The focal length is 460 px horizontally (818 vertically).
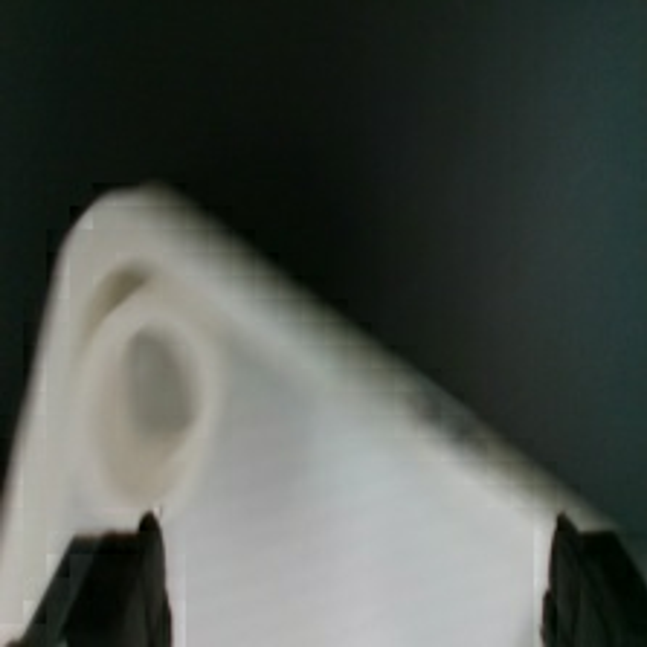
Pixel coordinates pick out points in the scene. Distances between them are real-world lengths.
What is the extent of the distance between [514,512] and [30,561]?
162 millimetres

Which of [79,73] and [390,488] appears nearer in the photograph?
[79,73]

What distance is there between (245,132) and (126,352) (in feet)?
0.175

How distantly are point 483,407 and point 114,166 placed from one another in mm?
127

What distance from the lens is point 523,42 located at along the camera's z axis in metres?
0.144

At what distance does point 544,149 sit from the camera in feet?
0.488

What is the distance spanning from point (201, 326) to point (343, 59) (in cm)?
6.4

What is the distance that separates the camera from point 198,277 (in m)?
0.143

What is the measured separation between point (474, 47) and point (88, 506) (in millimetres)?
147

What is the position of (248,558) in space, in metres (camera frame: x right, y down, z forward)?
(-0.025, 0.044, 0.155)

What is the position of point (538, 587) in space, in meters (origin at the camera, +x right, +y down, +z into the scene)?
(0.078, 0.054, 0.167)

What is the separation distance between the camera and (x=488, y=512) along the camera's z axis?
6.36 inches

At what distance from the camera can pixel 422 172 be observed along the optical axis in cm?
14.7

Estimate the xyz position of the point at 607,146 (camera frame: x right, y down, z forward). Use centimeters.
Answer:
(9.4, -3.3, 15.1)

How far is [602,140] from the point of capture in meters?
0.150

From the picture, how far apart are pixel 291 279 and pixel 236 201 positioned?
0.87 inches

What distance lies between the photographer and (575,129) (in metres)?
0.149

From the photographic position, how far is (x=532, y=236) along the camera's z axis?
0.499ft

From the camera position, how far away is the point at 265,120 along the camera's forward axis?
0.141m
